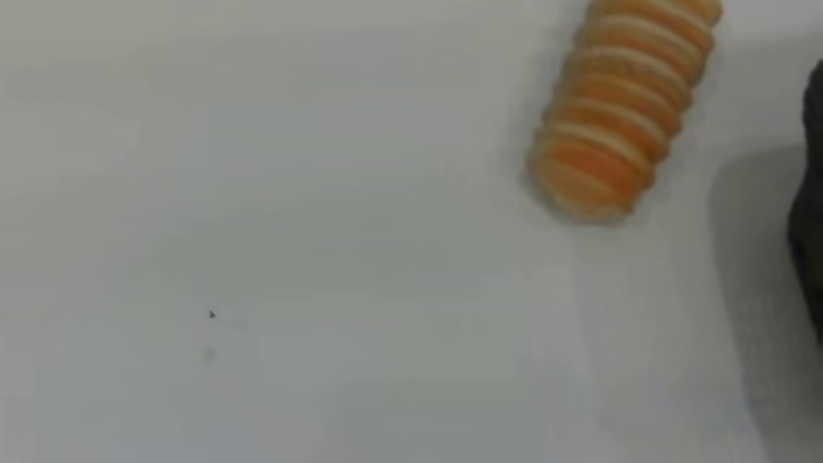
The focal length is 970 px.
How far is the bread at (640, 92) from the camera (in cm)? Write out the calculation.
Actual size ~ 6.3 cm
Opposite edges: (565, 62), (686, 111)
Size in the image = sqrt((686 - 565)**2 + (111 - 62)**2) = 131 px
Distance from the camera = focal length * actual size / size in the image = 970 * 6.3 / 131 = 46.6 cm
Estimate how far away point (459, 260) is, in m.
0.489
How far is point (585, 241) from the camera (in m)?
0.487
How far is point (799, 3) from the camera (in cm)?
51.4
